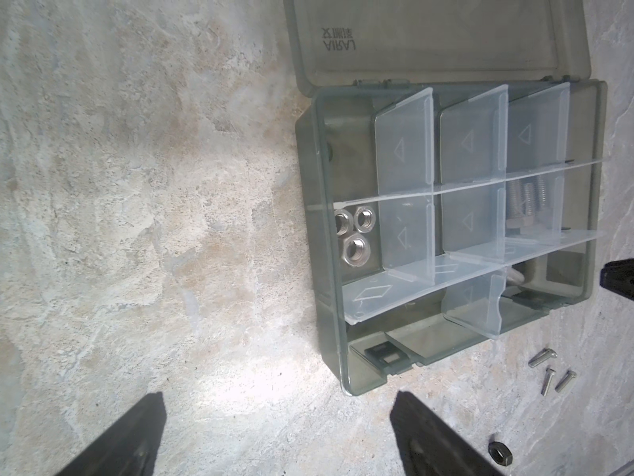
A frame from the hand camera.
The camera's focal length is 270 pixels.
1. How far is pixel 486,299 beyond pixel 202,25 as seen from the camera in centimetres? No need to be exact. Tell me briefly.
Around 8 cm, I think.
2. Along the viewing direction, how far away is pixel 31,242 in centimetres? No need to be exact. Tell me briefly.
Looks like 14 cm.
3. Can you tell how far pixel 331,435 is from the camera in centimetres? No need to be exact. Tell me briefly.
25 cm from the camera.
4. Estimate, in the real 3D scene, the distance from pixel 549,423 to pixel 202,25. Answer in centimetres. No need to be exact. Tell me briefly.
Somewhere around 62 cm.
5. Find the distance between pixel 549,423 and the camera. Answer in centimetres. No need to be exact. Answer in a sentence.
That's 43 cm.
